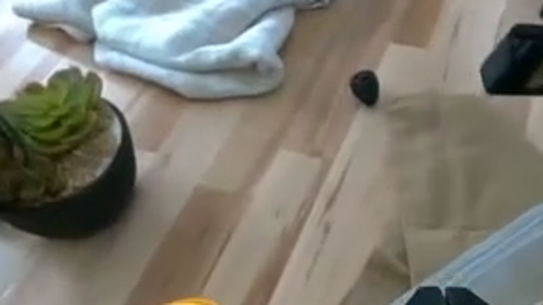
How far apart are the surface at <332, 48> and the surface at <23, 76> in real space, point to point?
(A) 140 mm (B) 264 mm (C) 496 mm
B

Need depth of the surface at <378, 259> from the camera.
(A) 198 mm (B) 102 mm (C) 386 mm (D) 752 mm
C

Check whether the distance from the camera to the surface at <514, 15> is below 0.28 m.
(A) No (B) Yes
A

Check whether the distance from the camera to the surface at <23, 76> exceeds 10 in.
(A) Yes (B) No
A

